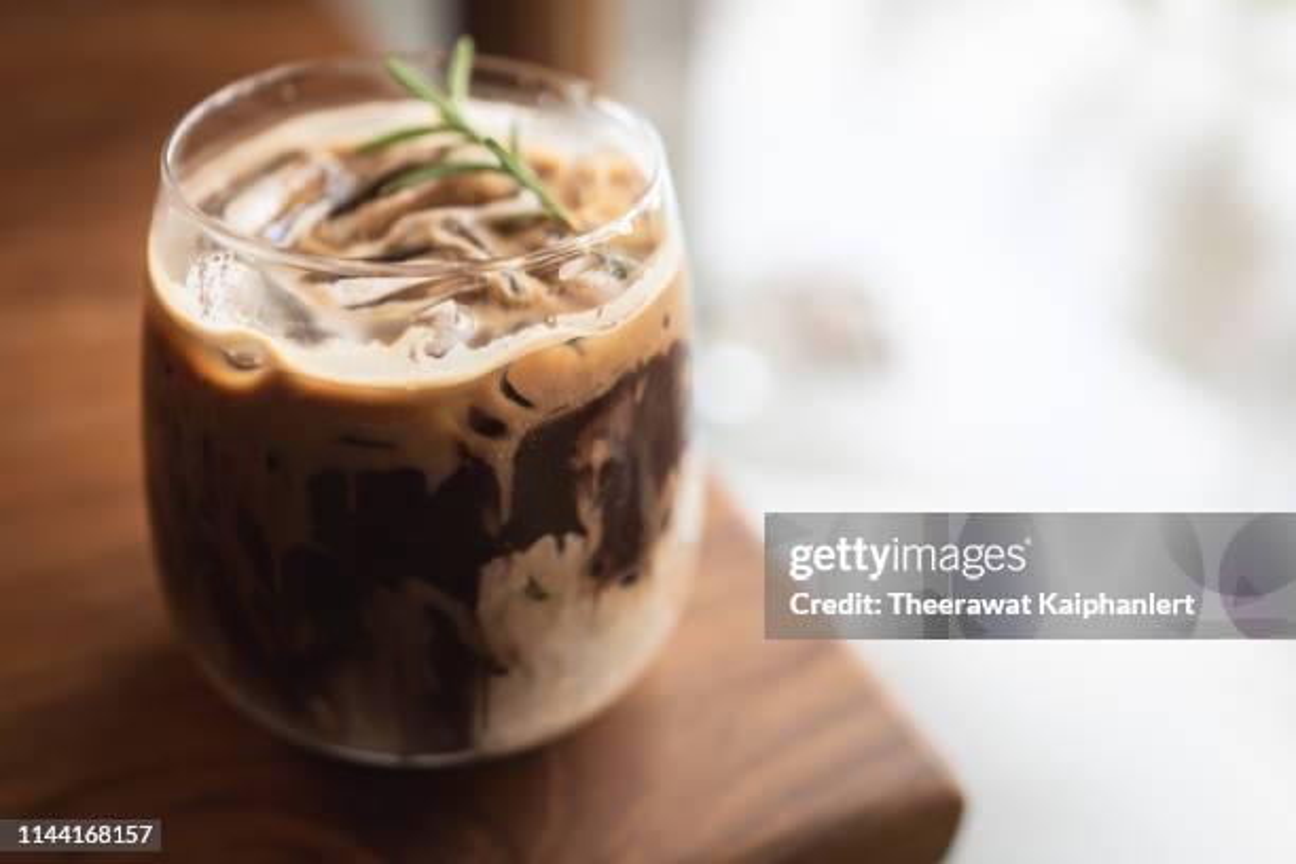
The range from the camera to the rosemary sprig at pixel (460, 130) is 33.3 centimetres.
From where the picture was taken, the ice cube at pixel (246, 299) is about 31.1 centimetres away.
Measured from the camera, the glass of iced chocolate at pixel (418, 403) is 30.5 centimetres away.
Given the spot at pixel (47, 566) and the spot at pixel (342, 581), the farther one from the lens is the spot at pixel (47, 566).
Comparing the spot at pixel (1144, 610) with the spot at pixel (638, 373), the nearer to the camera is the spot at pixel (638, 373).
